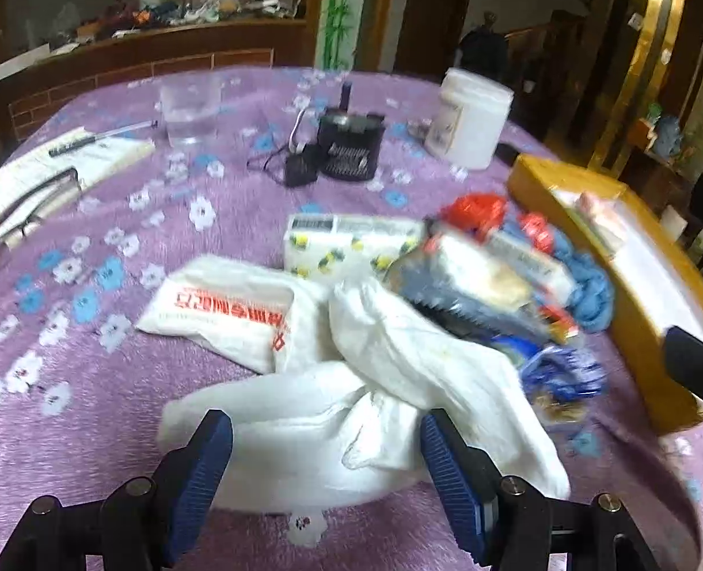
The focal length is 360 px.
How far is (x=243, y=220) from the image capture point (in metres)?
0.254

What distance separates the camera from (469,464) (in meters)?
0.080

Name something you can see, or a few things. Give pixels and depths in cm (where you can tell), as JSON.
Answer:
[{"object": "clear glass", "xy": [191, 113]}, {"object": "crumpled white cloth", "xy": [372, 406], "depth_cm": 12.2}]

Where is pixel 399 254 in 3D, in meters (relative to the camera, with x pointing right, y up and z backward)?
(0.023, 0.015, -0.172)

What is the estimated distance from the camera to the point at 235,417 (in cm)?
11.4

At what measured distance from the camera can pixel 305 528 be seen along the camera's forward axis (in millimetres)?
121

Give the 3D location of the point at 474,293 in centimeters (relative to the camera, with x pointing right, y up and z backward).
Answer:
(5.0, -0.2, -13.8)

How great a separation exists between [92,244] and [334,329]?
0.208m

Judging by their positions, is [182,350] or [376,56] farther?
[376,56]

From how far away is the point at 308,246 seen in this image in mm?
169

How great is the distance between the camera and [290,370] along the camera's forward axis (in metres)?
0.129

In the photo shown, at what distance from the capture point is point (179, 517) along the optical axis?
58 mm

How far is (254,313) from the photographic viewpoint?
0.561 feet

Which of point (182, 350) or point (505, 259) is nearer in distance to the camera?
point (182, 350)

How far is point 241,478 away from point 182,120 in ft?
1.111

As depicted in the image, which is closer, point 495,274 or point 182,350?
point 495,274

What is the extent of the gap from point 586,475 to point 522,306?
0.389 feet

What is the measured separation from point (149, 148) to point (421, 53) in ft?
16.780
